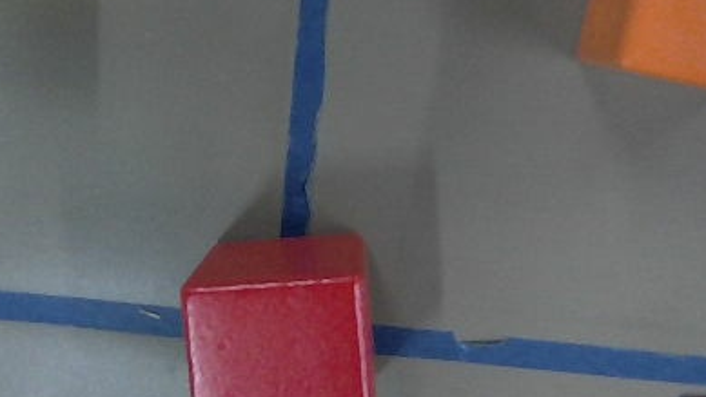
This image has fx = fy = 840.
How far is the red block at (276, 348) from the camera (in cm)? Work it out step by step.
Real size: about 4.8 cm
Edge pixels: (189, 355), (370, 341)
Apparent size = sqrt((370 - 189)^2 + (355 - 341)^2) = 182 px
Depth = focal length * real size / apparent size = 840 * 4.8 / 182 = 22.2 cm
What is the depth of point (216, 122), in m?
0.266
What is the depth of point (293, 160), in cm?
26.7
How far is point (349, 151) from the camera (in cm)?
26.7
